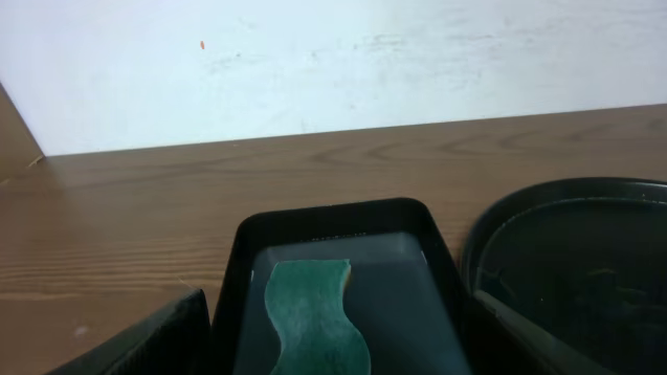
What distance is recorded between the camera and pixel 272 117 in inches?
23.22

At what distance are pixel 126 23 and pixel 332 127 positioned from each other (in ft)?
1.156

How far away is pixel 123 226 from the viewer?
0.423 metres

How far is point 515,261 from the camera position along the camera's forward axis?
1.034 feet

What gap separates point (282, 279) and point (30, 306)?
25.5cm

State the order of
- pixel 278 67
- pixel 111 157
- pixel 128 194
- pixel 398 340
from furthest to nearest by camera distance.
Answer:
pixel 111 157 → pixel 278 67 → pixel 128 194 → pixel 398 340

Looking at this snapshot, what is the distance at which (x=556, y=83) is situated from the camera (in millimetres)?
566

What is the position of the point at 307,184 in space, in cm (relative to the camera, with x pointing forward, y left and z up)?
(46.7, 3.6, 0.4)

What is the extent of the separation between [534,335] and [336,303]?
0.197 meters

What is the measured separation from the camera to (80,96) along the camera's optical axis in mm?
566

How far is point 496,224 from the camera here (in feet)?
1.161

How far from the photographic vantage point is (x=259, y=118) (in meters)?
0.591

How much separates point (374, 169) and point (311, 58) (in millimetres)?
208

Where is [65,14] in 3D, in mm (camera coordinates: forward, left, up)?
(502, 397, 257)

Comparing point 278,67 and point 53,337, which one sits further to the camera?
point 278,67

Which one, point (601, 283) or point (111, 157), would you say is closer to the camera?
point (601, 283)

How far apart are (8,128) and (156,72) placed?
0.906 ft

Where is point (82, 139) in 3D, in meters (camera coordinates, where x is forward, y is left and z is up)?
(0.606, 0.450, 0.085)

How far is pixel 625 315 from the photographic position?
25.8cm

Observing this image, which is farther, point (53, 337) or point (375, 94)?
point (375, 94)

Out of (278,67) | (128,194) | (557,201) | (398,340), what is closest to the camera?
(398,340)

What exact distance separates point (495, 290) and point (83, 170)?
63.9 cm

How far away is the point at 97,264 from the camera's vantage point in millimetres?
368
